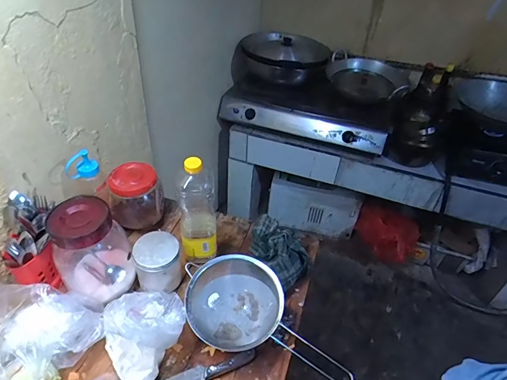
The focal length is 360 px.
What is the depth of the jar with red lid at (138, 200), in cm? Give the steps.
Endpoints: (135, 161), (135, 229)
Physical span ≈ 15.8 cm
Apparent span = 229 - 161 = 68 px
Distance = focal length · physical span / apparent span = 360 · 15.8 / 68 = 83.6 cm
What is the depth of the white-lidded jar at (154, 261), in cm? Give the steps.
Endpoints: (159, 230), (159, 291)
Physical span ≈ 12.4 cm
Apparent span = 291 - 230 = 61 px
Distance = focal length · physical span / apparent span = 360 · 12.4 / 61 = 73.2 cm
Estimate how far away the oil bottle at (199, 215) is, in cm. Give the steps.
Endpoints: (193, 155), (199, 262)
Physical span ≈ 22.0 cm
Apparent span = √((199 - 193)² + (262 - 155)²) = 107 px
Distance = focal length · physical span / apparent span = 360 · 22.0 / 107 = 74.0 cm
